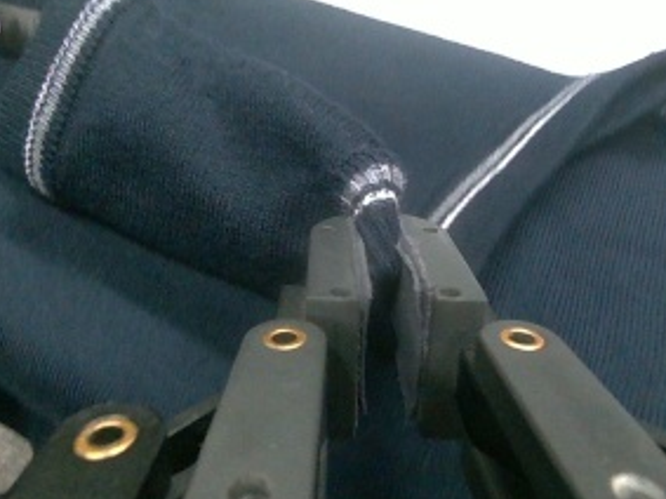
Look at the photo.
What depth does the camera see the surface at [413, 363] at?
8.5 centimetres
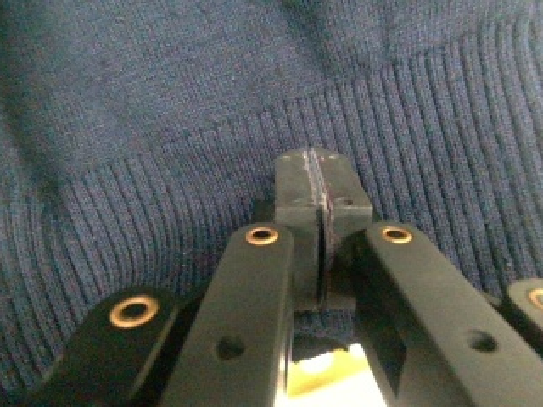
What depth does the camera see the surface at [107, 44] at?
11.0 centimetres
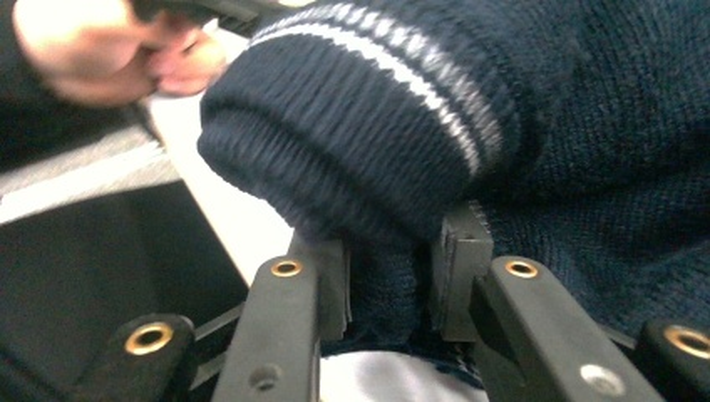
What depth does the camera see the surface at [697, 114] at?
11.6 centimetres
